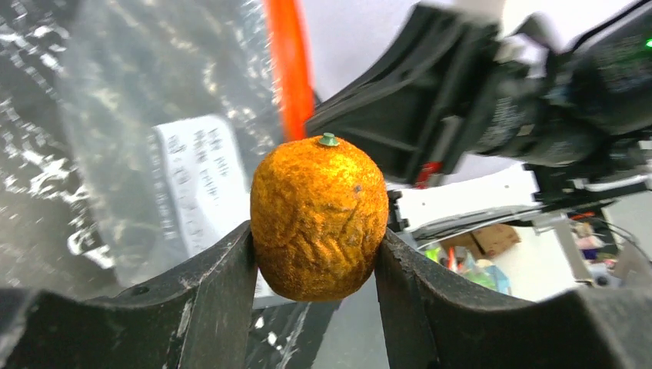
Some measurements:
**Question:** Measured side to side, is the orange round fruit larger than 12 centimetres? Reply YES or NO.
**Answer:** NO.

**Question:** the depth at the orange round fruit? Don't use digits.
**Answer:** Ten centimetres.

